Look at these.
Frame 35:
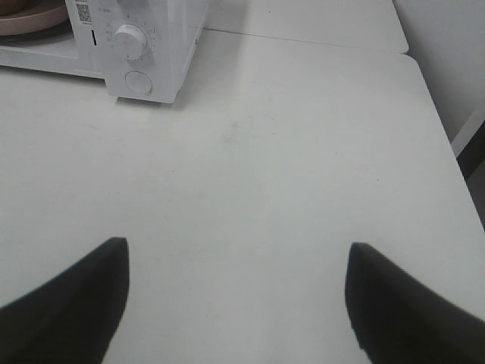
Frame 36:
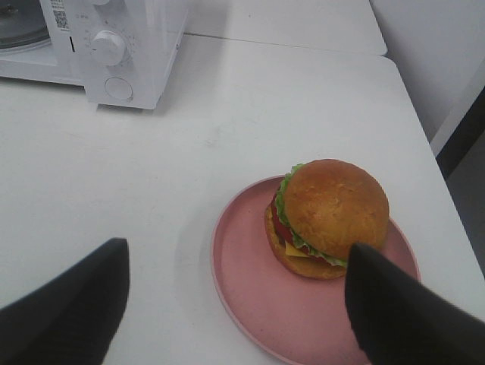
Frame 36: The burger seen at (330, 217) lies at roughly 0.326 meters from the camera.
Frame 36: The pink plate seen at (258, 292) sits 0.359 meters from the camera.
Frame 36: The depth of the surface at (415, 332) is 0.086 meters.
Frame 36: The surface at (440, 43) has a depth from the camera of 0.612 meters.
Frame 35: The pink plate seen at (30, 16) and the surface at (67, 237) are 0.316 meters apart.
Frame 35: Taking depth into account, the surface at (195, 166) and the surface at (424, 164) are 0.292 meters apart.
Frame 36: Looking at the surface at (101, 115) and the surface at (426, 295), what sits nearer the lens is the surface at (426, 295).
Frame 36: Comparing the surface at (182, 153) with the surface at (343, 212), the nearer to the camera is the surface at (343, 212).
